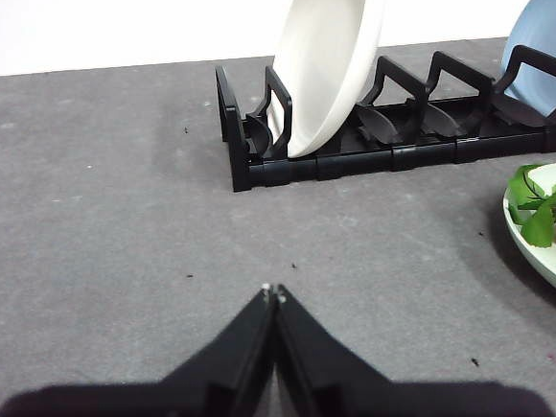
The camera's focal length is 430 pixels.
- Of the two, pixel (115,343) and pixel (507,133), which one is farther back?
= pixel (507,133)
- Which of pixel (166,68) and pixel (474,309) is the camera farther from?
= pixel (166,68)
- Estimate how far from the lens pixel (376,144) is. Report lengths in mm. Number only.
= 433
